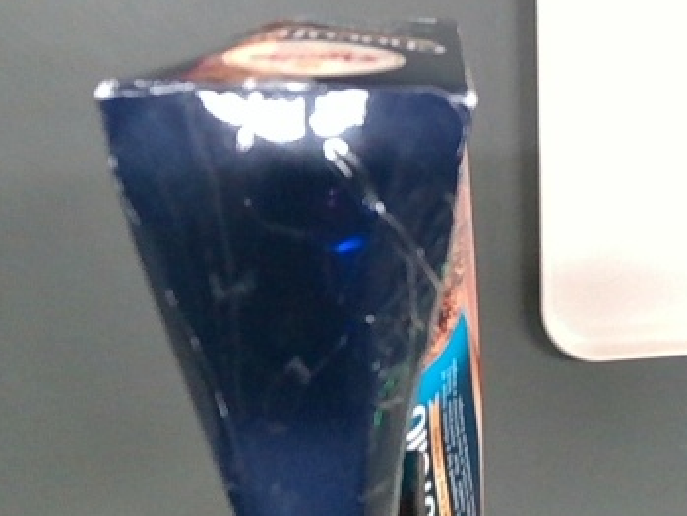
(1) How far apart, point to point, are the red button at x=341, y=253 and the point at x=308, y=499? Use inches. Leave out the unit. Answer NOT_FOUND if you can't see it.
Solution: NOT_FOUND
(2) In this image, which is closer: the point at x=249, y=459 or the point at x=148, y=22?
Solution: point at x=249, y=459
